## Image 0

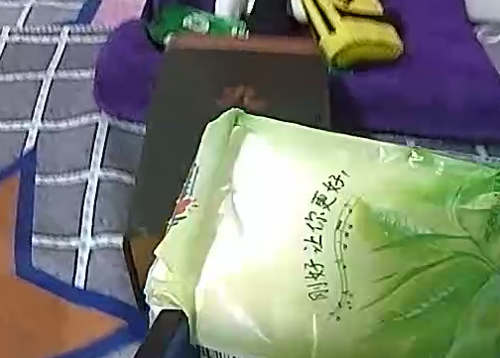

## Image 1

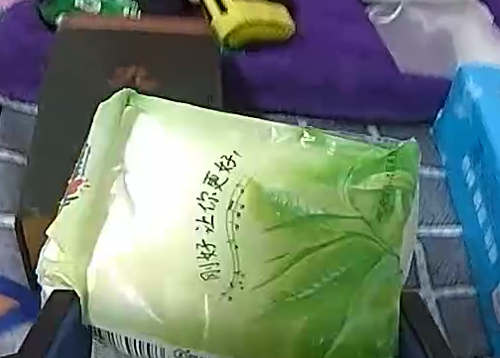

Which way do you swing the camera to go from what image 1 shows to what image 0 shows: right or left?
left
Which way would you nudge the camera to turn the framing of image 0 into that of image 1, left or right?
right
